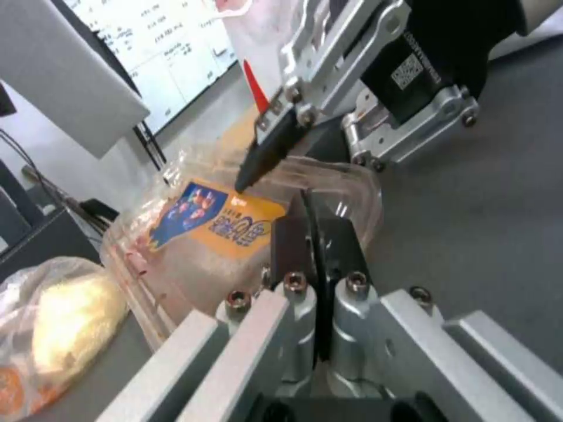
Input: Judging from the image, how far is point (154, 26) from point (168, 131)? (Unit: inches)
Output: Estimated: 27.5 in.
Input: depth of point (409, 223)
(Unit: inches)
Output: Depth: 6.0 in.
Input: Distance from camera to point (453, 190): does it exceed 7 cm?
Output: Yes
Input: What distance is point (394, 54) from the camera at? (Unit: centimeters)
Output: Maybe 11.3 cm.
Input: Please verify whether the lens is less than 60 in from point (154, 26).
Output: No
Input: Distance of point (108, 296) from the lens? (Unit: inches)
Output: The depth is 10.1 in.
